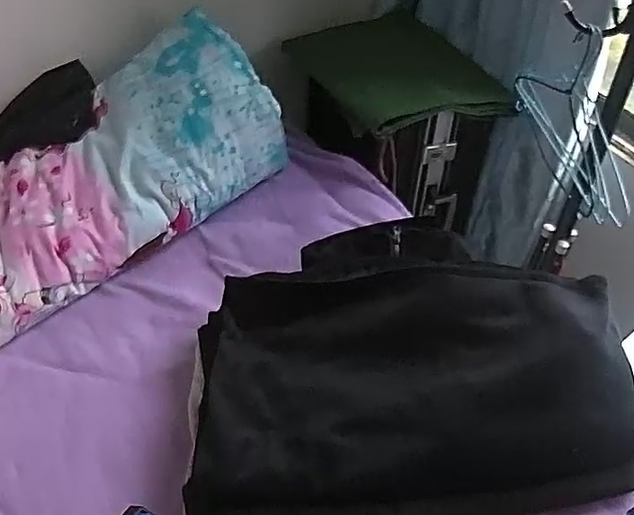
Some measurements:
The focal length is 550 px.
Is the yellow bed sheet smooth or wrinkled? The bed sheet is purple, not yellow, and it has some wrinkles.
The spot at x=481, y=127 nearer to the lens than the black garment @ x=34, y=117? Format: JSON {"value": false}
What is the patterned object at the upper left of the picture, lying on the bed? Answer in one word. Pillow
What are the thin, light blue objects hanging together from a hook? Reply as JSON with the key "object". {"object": "clothes hangers"}
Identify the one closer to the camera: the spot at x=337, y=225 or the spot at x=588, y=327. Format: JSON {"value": "spot at x=588, y=327"}
